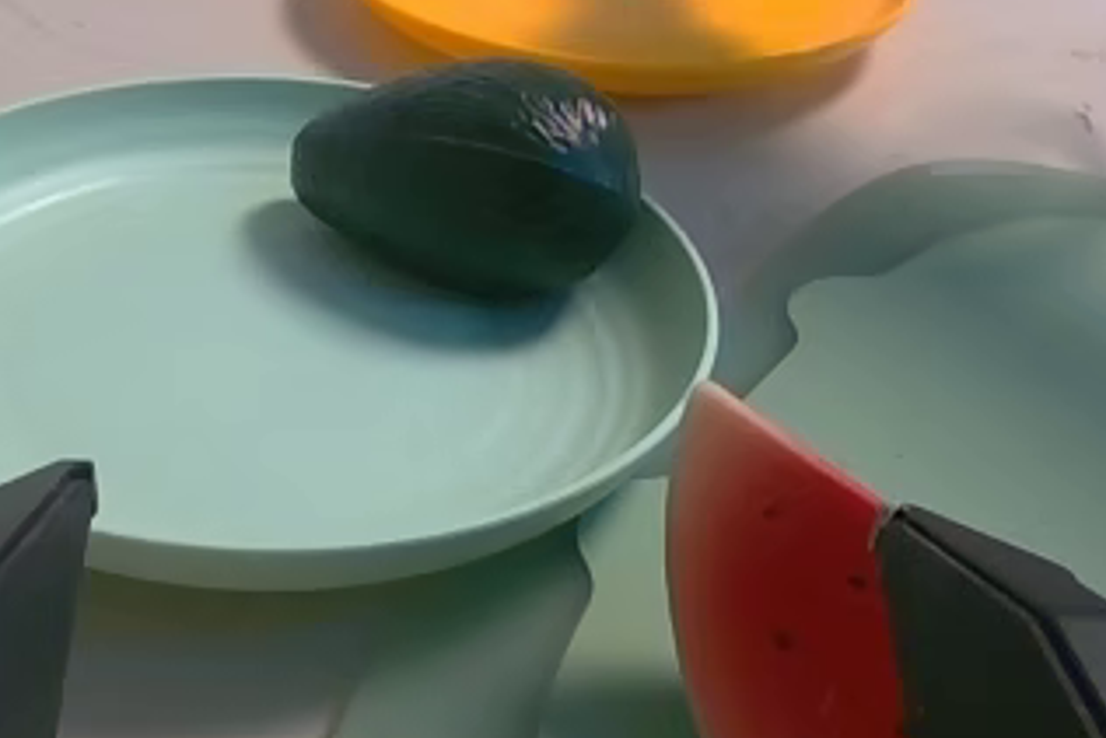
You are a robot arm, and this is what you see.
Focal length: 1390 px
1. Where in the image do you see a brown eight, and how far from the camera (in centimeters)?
not in the image
